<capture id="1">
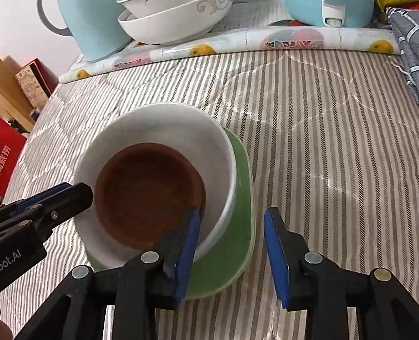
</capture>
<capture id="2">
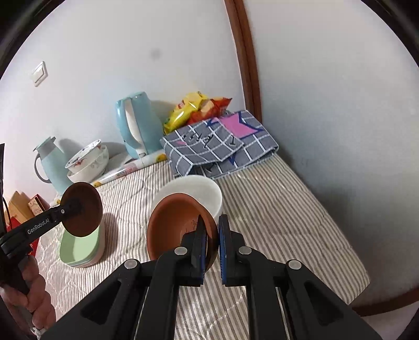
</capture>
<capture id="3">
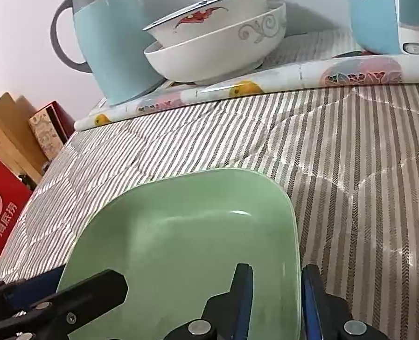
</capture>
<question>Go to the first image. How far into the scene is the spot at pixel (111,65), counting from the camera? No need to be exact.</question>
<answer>Seen from the camera, the spot at pixel (111,65) lies at a depth of 35 centimetres.</answer>
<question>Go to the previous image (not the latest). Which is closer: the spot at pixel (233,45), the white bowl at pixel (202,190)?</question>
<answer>Between the spot at pixel (233,45) and the white bowl at pixel (202,190), the lens is nearest to the white bowl at pixel (202,190).</answer>
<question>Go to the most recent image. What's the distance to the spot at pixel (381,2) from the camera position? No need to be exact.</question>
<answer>The range from the camera to the spot at pixel (381,2) is 22 centimetres.</answer>
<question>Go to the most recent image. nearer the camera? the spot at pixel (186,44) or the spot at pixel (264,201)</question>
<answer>Of the spot at pixel (264,201) and the spot at pixel (186,44), the one nearer the lens is the spot at pixel (264,201).</answer>
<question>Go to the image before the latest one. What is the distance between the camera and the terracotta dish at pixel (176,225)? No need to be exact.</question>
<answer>The picture puts the terracotta dish at pixel (176,225) at a depth of 14 centimetres.</answer>
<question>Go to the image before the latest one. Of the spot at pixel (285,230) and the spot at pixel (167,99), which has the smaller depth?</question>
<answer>Looking at the spot at pixel (285,230) and the spot at pixel (167,99), what sits nearer the lens is the spot at pixel (285,230).</answer>
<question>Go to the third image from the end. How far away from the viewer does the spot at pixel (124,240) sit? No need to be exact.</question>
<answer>The spot at pixel (124,240) has a depth from the camera of 13 centimetres.</answer>
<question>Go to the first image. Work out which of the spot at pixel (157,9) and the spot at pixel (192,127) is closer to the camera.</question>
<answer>Of the spot at pixel (157,9) and the spot at pixel (192,127), the lower depth value goes to the spot at pixel (192,127).</answer>
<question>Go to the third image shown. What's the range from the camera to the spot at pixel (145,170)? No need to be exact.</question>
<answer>Seen from the camera, the spot at pixel (145,170) lies at a depth of 30 centimetres.</answer>
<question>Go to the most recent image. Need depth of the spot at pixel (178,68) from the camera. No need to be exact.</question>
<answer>The z-distance from the camera to the spot at pixel (178,68) is 32 centimetres.</answer>
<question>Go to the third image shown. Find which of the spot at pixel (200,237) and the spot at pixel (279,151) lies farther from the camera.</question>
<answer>Comparing the spot at pixel (200,237) with the spot at pixel (279,151), the object at greater depth is the spot at pixel (279,151).</answer>
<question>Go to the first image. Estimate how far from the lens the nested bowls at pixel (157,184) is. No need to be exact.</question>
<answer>The distance from the camera to the nested bowls at pixel (157,184) comes out to 15 centimetres.</answer>
